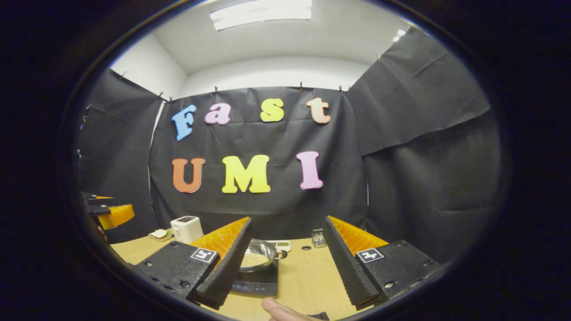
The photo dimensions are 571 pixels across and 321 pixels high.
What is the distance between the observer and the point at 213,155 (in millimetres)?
1021

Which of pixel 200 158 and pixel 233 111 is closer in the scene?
pixel 200 158

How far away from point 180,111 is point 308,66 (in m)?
1.950

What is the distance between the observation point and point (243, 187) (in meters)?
1.008

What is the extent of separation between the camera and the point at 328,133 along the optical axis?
3.592 ft

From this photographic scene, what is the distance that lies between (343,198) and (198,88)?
257.4cm

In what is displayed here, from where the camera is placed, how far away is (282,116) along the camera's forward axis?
3.769ft

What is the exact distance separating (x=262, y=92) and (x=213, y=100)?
1.580 feet

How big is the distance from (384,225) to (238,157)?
1195mm

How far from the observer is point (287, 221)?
95.8cm

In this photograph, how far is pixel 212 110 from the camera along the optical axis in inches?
43.39

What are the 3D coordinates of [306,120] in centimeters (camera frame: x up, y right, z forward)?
(40.7, 16.9, 113.2)

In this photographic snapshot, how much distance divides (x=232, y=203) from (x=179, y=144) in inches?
30.15

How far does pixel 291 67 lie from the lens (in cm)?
171.8

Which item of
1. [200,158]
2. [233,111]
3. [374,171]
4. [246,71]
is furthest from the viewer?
[246,71]

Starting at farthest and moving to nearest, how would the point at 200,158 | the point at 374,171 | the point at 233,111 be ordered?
the point at 233,111 > the point at 200,158 > the point at 374,171

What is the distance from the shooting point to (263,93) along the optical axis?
47.22 inches

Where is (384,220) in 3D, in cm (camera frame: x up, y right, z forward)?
(-42.9, 64.9, 71.0)

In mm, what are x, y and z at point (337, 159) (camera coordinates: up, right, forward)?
(39, 393, 1061)

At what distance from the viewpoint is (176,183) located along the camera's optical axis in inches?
36.39

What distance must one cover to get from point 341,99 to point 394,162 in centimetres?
89.0

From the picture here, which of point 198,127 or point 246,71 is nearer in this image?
point 198,127

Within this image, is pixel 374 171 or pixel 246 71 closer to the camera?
pixel 374 171
